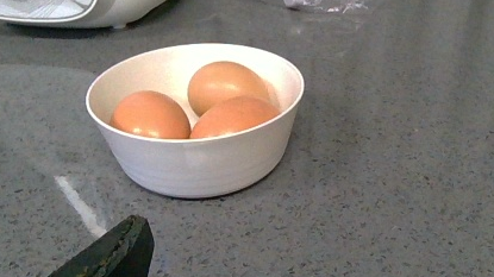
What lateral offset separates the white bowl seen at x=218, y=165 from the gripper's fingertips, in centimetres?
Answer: 4.7 centimetres left.
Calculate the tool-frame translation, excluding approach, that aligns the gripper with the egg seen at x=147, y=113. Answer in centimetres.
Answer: 8.7 centimetres left / 5.0 centimetres down.
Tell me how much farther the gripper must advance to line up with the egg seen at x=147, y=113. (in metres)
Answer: 0.142 metres.
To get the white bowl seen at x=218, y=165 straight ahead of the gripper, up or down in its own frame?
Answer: Down.
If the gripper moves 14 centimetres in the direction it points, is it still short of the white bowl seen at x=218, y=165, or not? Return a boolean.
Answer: False
